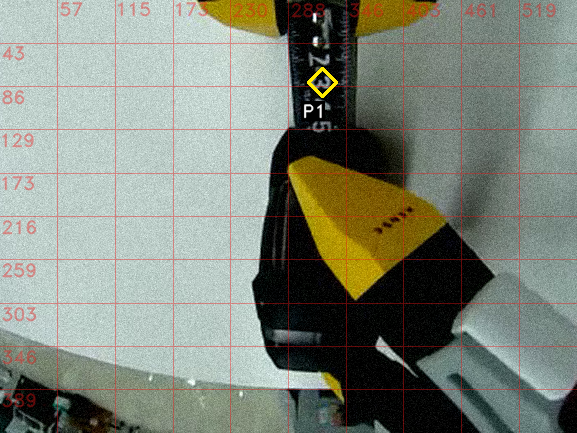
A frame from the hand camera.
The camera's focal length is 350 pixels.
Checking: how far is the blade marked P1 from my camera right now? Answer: The camera's distance to the blade marked P1 comes out to 12.6 cm.
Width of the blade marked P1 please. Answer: To fit around the blade marked P1, the fingers should spread 2.0 cm.
